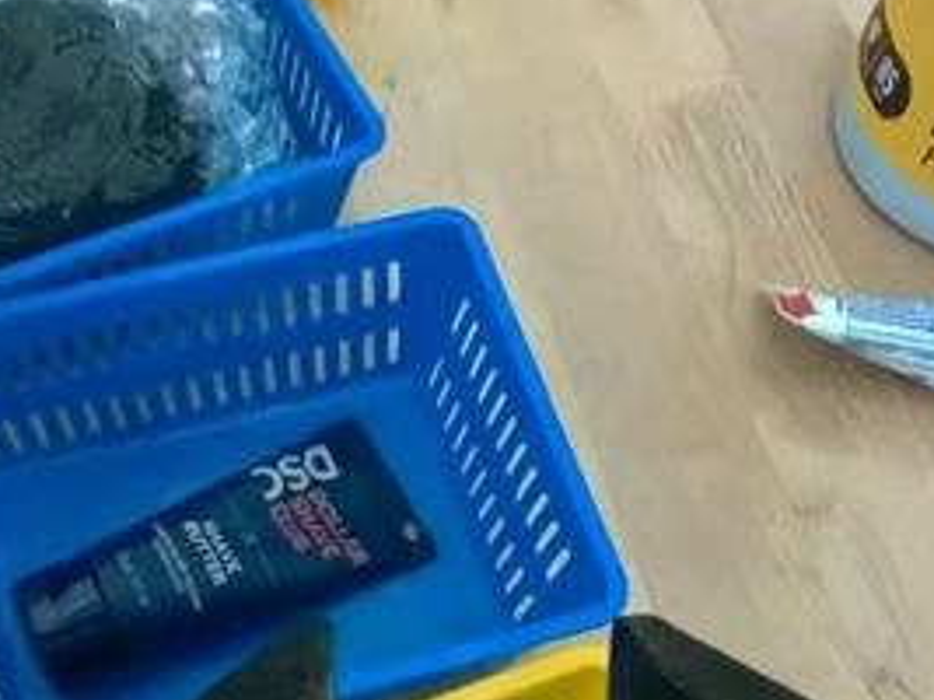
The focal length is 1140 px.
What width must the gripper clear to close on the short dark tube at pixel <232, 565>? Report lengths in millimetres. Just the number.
34

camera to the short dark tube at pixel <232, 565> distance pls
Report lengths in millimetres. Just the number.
275

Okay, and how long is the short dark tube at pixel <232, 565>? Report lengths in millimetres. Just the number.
100

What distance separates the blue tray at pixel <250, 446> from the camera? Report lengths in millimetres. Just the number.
311

